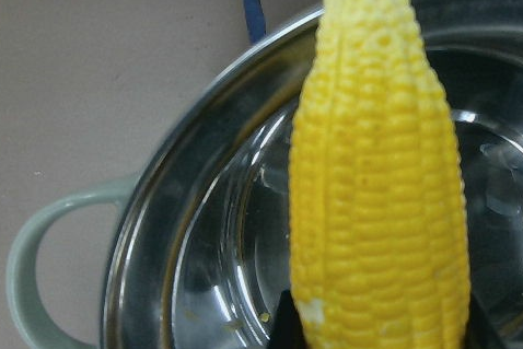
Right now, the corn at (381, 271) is 4 centimeters from the gripper tips.
